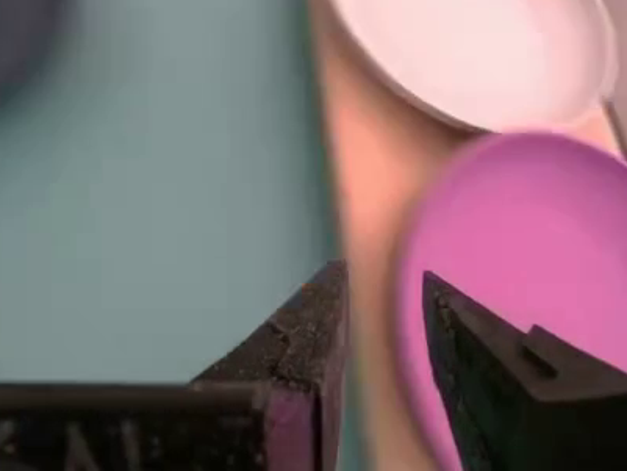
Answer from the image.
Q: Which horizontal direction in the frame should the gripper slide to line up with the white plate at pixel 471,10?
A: right
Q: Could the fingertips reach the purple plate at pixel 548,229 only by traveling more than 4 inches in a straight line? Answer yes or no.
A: yes
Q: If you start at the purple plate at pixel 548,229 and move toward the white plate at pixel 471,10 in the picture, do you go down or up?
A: up
